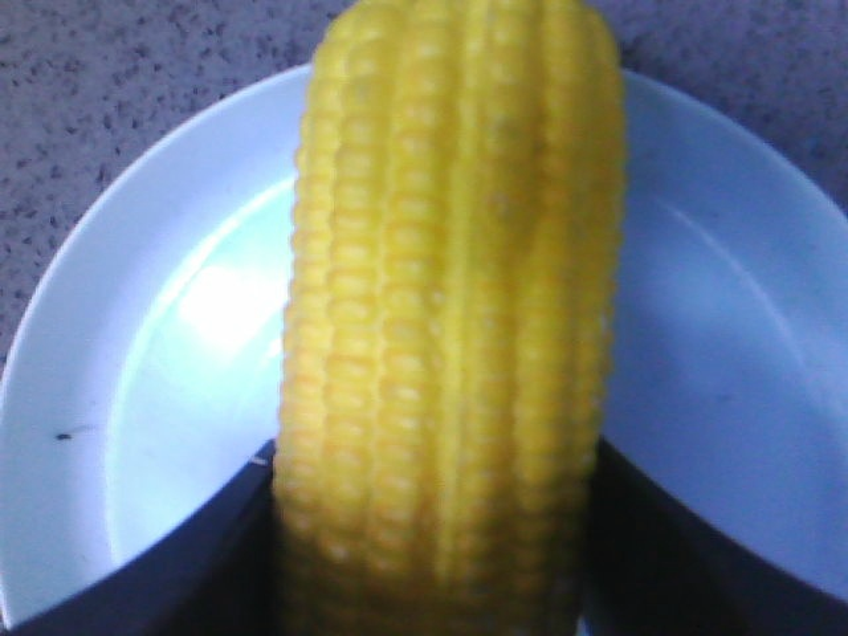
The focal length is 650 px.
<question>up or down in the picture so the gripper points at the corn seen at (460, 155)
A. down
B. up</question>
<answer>B</answer>
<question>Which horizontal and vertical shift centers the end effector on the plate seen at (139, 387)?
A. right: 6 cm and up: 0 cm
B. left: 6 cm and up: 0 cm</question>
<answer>B</answer>
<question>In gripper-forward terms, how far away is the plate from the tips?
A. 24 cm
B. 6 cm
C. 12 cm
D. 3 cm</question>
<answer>D</answer>
